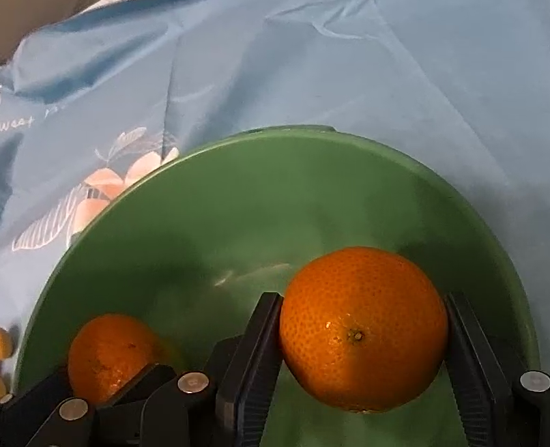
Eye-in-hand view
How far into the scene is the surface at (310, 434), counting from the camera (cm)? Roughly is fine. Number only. 17
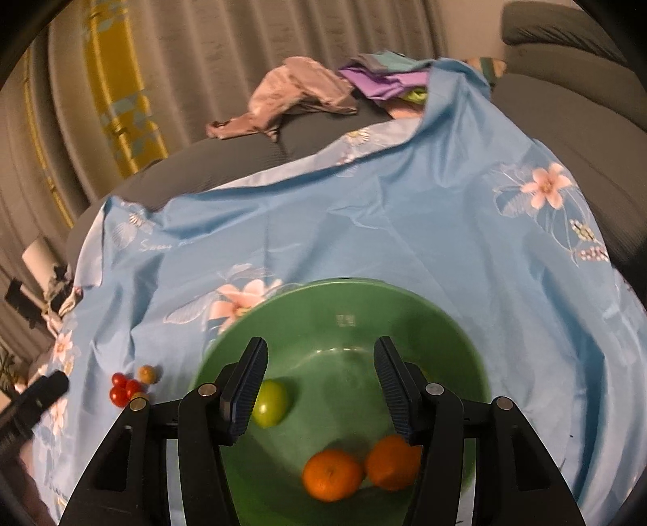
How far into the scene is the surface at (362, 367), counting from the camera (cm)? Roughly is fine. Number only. 22
